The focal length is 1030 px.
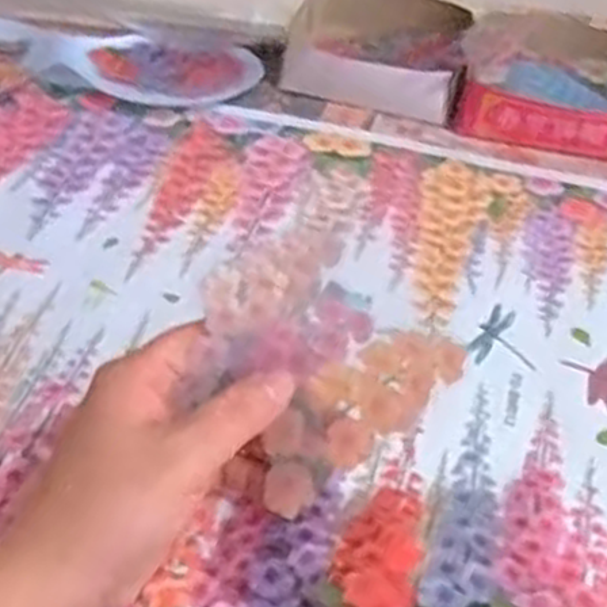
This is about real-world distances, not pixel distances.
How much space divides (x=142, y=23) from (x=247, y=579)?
44.7 centimetres

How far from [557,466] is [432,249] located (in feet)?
0.490

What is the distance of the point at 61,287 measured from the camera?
1.653ft

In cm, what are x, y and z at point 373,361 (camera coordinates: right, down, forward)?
(2.6, 2.1, 37.8)

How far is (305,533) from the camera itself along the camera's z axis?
391 mm

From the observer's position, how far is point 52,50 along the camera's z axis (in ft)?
2.160

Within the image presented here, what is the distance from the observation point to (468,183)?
58.6 centimetres

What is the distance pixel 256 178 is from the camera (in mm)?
580

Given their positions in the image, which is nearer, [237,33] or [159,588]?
[159,588]

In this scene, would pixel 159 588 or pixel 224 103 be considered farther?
pixel 224 103

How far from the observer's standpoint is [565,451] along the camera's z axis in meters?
0.443

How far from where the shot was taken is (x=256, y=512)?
400 millimetres

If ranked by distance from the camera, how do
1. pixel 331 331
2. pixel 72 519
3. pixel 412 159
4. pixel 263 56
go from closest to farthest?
pixel 72 519
pixel 331 331
pixel 412 159
pixel 263 56

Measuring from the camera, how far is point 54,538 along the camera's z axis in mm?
345

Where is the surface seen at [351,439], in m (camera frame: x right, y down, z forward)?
(0.018, 0.050, 0.381)

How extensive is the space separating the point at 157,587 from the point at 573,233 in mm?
302

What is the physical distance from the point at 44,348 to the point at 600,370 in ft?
0.850

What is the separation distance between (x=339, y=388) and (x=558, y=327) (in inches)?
6.49

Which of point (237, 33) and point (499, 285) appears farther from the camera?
point (237, 33)

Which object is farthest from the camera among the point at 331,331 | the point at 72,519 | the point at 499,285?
the point at 499,285

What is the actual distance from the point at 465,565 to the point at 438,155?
0.941ft

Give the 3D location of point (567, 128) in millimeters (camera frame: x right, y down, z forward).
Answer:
(159, -106, 607)

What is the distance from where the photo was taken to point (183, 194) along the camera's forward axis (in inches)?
22.26
